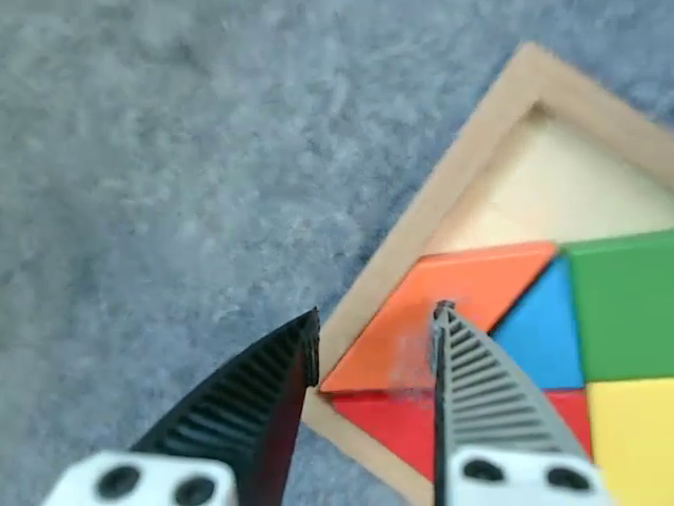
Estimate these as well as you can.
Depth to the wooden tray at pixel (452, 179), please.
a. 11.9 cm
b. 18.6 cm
a. 11.9 cm

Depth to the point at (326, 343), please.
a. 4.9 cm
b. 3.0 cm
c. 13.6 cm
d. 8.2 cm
c. 13.6 cm

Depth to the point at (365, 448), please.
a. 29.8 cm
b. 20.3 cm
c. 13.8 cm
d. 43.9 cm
c. 13.8 cm

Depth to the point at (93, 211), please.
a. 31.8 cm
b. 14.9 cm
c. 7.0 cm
b. 14.9 cm

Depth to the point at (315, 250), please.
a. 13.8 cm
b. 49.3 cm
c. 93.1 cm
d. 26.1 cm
a. 13.8 cm

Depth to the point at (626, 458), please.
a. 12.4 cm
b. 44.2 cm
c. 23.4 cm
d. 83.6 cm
a. 12.4 cm

